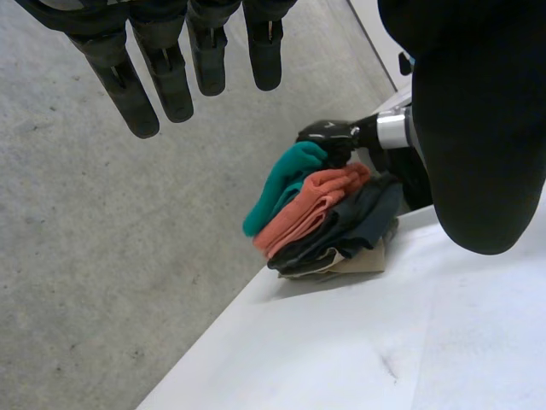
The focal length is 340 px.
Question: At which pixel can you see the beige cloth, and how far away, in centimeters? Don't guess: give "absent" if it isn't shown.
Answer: (x=367, y=260), 55.2 cm

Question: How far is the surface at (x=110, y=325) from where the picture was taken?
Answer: 65.0 cm.

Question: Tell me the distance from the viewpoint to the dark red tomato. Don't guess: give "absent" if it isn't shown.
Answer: absent

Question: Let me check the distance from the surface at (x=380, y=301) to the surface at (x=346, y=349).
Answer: 9.6 cm.

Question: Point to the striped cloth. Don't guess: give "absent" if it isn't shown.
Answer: absent

